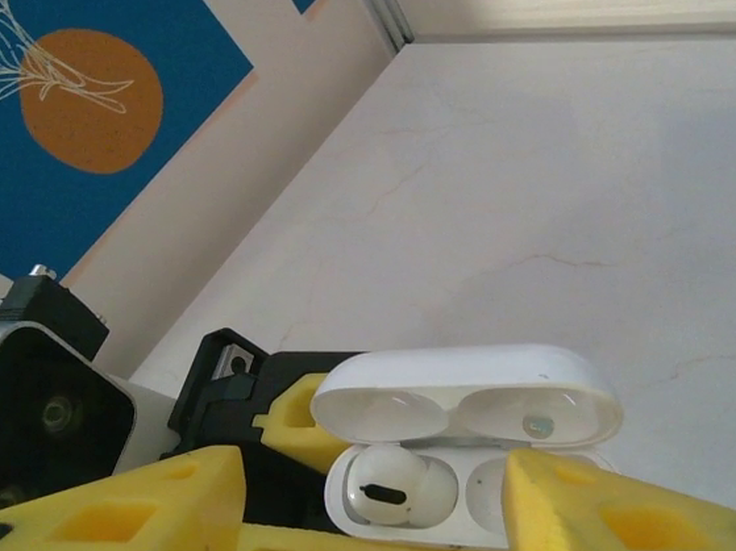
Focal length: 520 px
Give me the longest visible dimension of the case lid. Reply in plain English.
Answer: 5.3 centimetres or so.
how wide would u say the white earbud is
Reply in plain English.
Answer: Roughly 1.4 centimetres.
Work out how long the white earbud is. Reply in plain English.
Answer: That's around 2.2 centimetres.
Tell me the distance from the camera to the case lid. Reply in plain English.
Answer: Roughly 8.9 centimetres.
